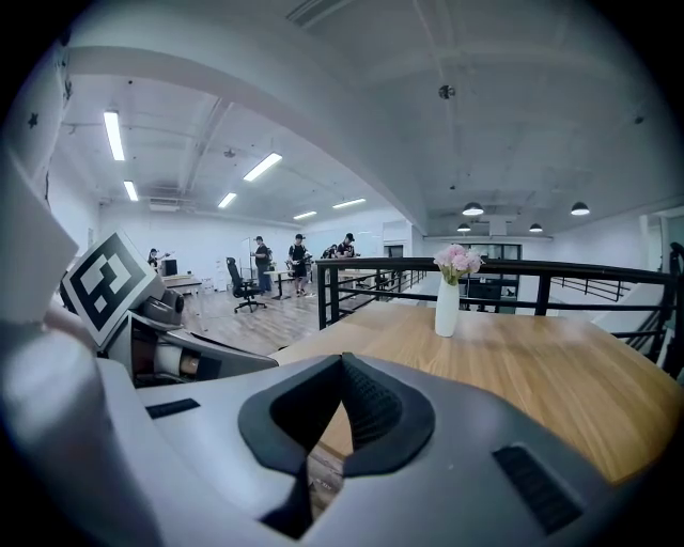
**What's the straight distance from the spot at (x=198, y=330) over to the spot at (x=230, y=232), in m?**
Around 3.97m.

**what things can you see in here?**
there's a wooden table, a vase of flowers, a black railing, an office chair, some people, ceiling lights and a black and white marker.

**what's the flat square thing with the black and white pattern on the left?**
it's a printed marker tag, like the ones used for visual tracking.

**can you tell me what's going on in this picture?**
it's a wide fisheye view from a gripper over a wooden table in a bright white room, with a few people standing around desks in the background.

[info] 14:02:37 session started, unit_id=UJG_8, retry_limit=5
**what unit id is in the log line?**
UJG_8

